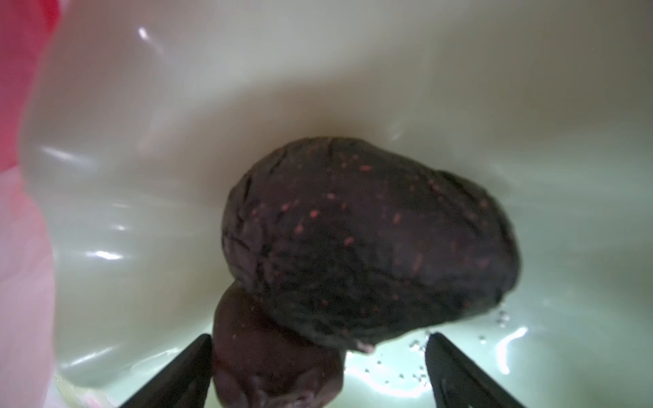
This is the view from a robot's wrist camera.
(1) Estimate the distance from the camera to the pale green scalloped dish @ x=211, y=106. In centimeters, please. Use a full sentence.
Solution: Relative to the camera, the pale green scalloped dish @ x=211, y=106 sits at a depth of 6.7cm.
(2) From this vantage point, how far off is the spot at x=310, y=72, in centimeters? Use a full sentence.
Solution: The spot at x=310, y=72 is at a depth of 6.2cm.
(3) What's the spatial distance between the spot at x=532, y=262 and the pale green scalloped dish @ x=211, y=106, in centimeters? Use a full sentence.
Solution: From the spot at x=532, y=262 to the pale green scalloped dish @ x=211, y=106 it is 11.8cm.
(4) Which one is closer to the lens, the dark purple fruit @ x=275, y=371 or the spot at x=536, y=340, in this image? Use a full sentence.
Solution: Of the two, the dark purple fruit @ x=275, y=371 and the spot at x=536, y=340, the one nearest the camera is the dark purple fruit @ x=275, y=371.
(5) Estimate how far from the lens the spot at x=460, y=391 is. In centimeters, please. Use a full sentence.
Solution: The spot at x=460, y=391 appears at a camera distance of 7.1cm.
